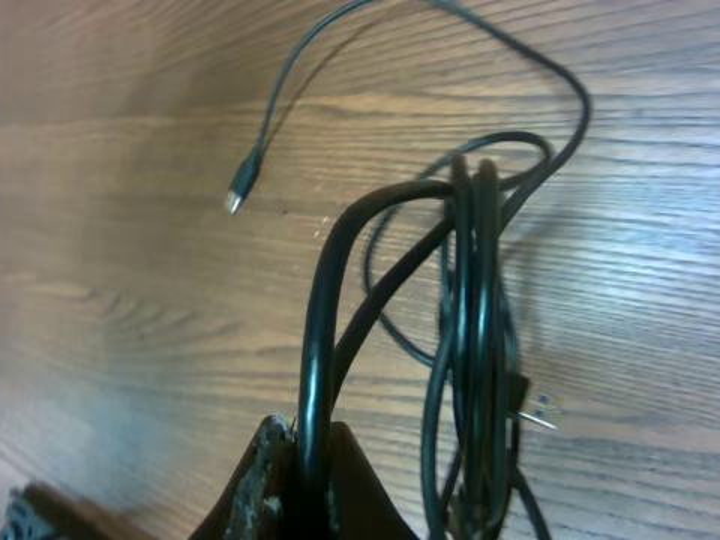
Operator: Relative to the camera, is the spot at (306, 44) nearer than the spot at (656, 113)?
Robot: no
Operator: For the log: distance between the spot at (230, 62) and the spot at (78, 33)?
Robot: 236 mm
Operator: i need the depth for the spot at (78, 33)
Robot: 484 mm
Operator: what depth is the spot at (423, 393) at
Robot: 285 mm
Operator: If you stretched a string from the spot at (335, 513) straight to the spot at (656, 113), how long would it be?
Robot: 256 mm
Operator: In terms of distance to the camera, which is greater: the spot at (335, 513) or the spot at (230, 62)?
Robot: the spot at (230, 62)
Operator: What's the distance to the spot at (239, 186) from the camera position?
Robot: 359 mm
